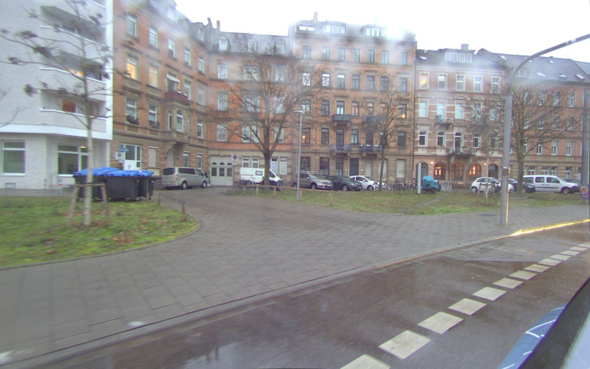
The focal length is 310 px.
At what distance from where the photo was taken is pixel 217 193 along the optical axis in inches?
864

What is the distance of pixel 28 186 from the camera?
21.6 meters

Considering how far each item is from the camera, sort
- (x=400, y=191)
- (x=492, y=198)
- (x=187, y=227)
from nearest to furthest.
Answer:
(x=187, y=227) → (x=492, y=198) → (x=400, y=191)

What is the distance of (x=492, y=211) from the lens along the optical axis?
1325 cm

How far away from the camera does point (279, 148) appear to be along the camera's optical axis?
38.1 metres

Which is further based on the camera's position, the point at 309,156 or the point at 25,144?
the point at 309,156

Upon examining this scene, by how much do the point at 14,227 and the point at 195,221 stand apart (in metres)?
4.20

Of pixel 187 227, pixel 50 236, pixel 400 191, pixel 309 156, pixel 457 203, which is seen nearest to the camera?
pixel 50 236

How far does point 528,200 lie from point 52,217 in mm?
25048

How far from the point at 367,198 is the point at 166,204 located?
441 inches

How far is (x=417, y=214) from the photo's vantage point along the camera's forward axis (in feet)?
37.4

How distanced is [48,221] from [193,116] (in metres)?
27.8

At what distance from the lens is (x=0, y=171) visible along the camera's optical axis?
21506 mm

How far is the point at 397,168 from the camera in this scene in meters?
39.9

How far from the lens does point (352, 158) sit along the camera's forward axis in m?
39.4

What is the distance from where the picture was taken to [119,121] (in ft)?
83.6

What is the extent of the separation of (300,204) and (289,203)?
0.77 meters

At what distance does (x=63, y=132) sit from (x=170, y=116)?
37.4ft

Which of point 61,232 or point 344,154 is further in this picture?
point 344,154

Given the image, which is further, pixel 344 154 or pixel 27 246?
pixel 344 154

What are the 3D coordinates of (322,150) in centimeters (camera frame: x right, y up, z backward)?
(393, 373, -3854)

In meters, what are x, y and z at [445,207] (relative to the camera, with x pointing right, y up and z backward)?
(7.30, -1.18, -14.39)

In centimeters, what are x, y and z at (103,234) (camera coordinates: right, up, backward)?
(-417, -114, -677)
